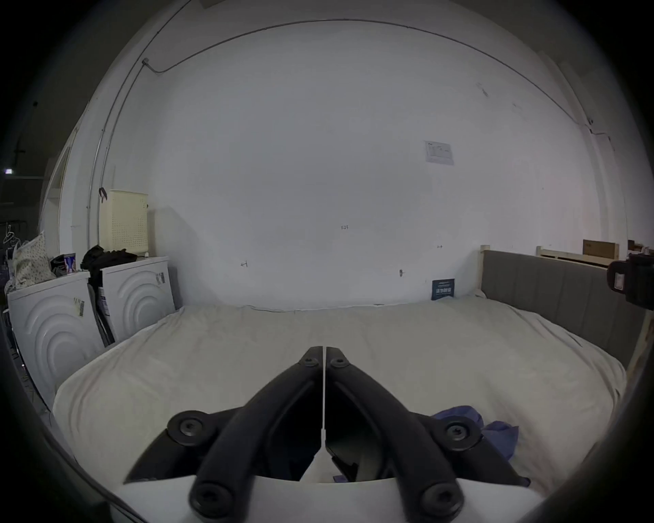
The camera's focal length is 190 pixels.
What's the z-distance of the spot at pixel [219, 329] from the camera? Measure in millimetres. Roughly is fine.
763 mm.
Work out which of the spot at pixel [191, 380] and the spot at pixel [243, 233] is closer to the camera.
The spot at pixel [191, 380].
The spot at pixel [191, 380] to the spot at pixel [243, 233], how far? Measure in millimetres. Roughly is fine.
908 mm.
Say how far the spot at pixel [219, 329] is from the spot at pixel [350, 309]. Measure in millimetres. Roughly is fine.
685 mm.
